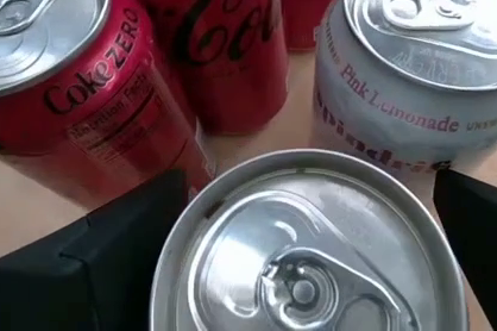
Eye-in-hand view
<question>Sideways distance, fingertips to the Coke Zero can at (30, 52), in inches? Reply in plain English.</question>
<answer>The sideways correction needed to align the end effector with the Coke Zero can at (30, 52) is 3 inches to the left.</answer>
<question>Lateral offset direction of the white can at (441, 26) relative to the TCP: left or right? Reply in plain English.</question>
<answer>Compared with the jaws, the white can at (441, 26) is off to the right.</answer>
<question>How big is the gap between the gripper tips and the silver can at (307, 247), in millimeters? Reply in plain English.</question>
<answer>The distance separating the silver can at (307, 247) from the fingertips is 38 millimeters.</answer>
